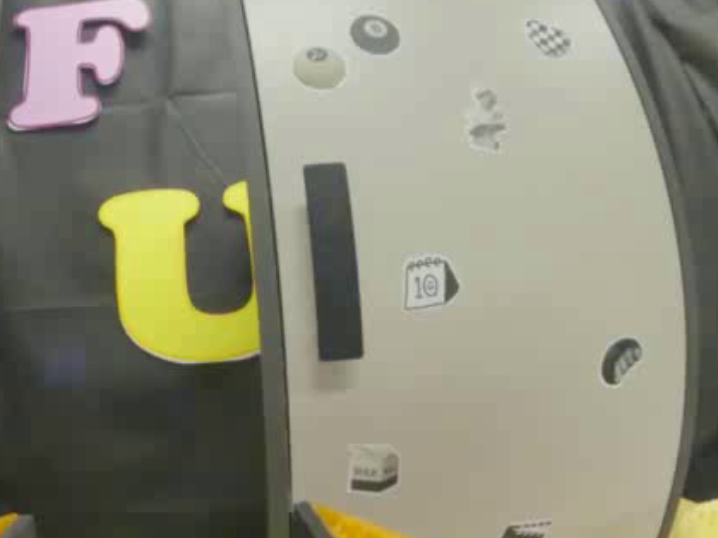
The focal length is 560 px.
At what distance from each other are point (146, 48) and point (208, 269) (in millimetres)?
543

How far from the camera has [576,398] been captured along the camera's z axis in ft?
1.47

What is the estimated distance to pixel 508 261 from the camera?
44.6 centimetres

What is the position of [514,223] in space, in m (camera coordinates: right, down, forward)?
(0.134, -0.040, 0.451)

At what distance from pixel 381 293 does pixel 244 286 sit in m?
0.49

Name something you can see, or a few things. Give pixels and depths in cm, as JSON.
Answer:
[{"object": "tall pale cabinet", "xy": [494, 307], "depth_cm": 44.0}]

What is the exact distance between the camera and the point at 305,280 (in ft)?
1.34

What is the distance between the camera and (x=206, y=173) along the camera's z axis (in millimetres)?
919

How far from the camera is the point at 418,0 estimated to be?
469 mm

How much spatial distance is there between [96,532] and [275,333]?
2.311 feet

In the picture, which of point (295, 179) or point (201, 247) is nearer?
point (295, 179)

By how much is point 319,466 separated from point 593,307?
0.906 ft

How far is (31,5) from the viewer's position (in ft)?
3.05

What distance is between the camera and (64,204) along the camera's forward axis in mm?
857

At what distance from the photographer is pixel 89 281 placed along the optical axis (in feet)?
2.76

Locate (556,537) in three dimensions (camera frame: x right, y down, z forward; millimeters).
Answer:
(208, 273, 436)

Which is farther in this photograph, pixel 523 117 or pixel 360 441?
pixel 523 117

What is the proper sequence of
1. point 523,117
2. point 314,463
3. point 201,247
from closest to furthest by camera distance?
1. point 314,463
2. point 523,117
3. point 201,247
